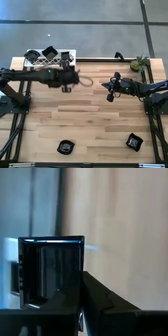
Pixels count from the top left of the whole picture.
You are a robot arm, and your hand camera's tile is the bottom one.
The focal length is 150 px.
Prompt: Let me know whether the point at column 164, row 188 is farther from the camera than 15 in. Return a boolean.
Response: False

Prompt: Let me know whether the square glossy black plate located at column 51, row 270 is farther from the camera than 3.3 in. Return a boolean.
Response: True

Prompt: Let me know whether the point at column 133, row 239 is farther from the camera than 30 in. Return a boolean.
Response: False

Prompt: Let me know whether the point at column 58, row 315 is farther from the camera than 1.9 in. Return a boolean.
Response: False

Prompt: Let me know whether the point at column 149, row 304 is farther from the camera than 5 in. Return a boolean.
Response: True

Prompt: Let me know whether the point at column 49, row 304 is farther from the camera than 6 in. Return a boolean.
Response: False

